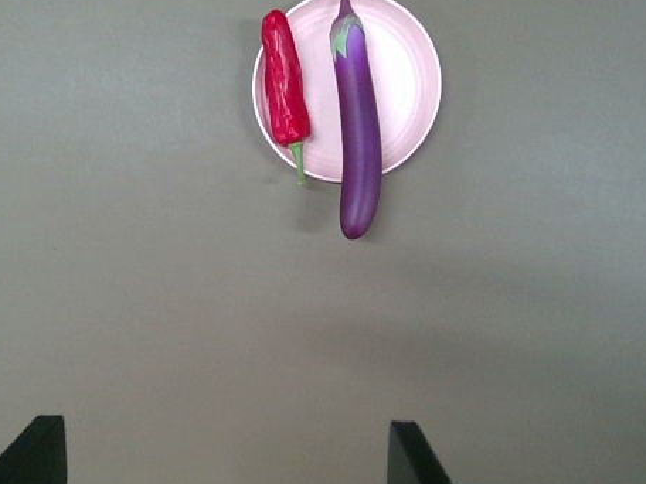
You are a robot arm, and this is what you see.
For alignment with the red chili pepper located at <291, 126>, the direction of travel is right.
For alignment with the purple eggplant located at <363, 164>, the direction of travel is right.
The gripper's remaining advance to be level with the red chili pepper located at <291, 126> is 41.7 cm.
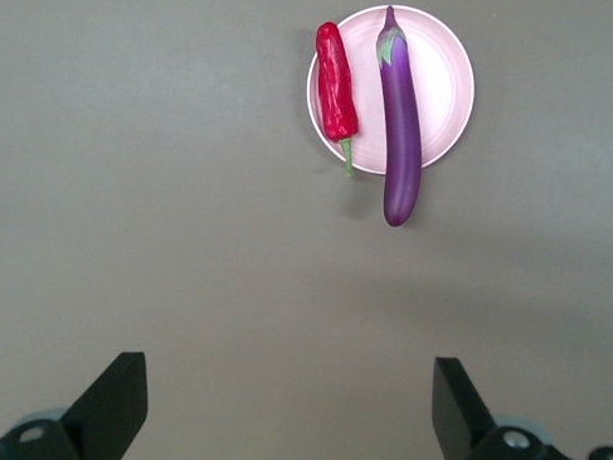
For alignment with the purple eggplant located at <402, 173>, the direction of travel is right.
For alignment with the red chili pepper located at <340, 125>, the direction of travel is right.
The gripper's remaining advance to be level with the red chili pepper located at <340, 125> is 41.3 cm.
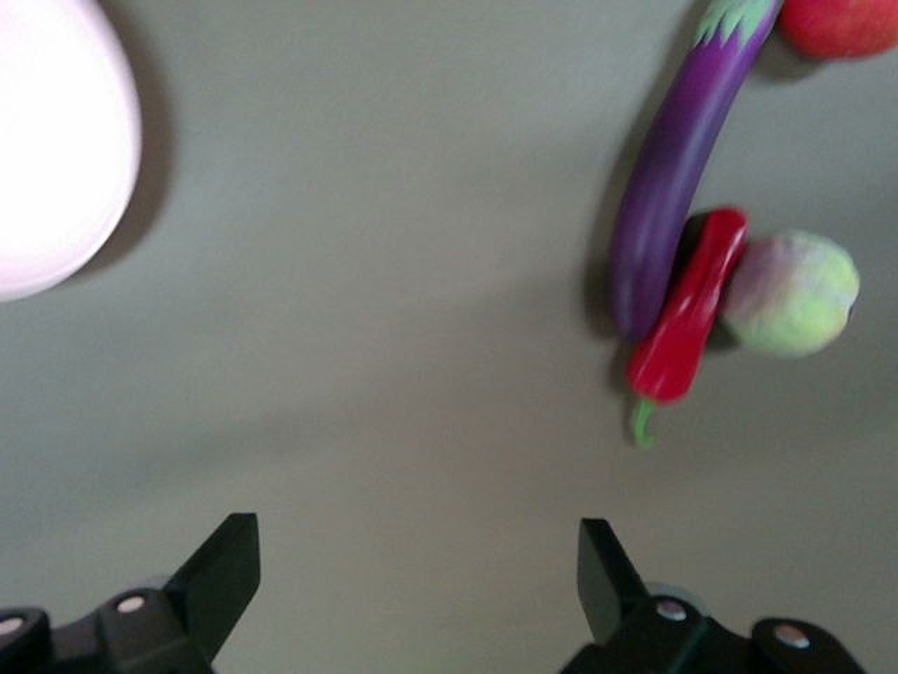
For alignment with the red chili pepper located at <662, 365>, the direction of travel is right.
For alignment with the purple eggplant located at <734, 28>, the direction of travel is right.
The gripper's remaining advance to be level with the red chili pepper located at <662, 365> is 20.6 cm.
